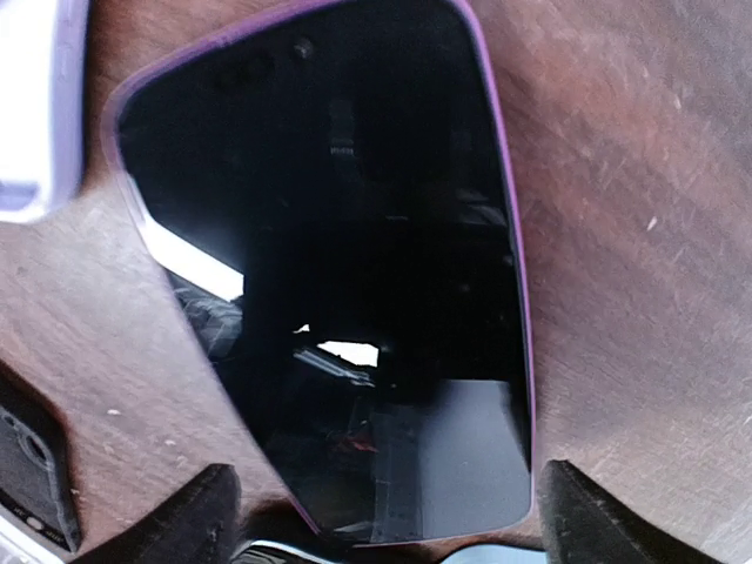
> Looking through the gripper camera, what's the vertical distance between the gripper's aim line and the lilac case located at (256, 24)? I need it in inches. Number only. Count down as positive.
-4.2
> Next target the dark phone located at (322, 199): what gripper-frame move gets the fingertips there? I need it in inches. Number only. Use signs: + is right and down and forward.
-0.5, -2.8, +0.4
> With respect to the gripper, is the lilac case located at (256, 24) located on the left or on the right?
left
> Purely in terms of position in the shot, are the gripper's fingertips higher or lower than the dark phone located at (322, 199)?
lower
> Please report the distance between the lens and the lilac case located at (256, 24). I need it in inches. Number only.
2.5
